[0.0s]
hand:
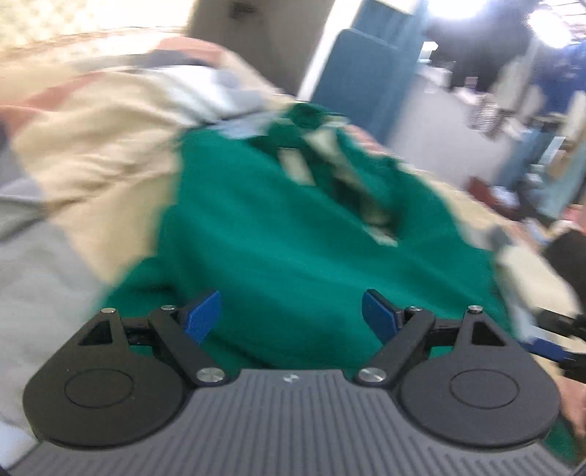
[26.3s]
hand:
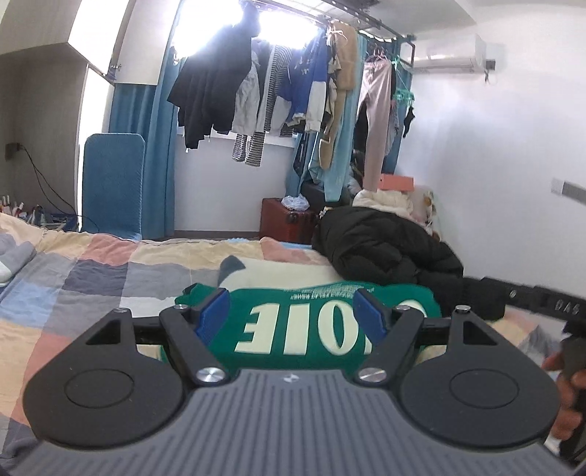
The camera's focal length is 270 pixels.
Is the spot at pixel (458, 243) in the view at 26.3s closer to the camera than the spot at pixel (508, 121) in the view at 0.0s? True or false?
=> false
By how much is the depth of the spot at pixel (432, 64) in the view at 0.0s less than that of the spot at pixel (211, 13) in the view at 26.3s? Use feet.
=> 0.8 ft
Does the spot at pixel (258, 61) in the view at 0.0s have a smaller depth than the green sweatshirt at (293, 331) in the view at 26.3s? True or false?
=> false
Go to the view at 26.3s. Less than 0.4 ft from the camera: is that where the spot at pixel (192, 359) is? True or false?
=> true
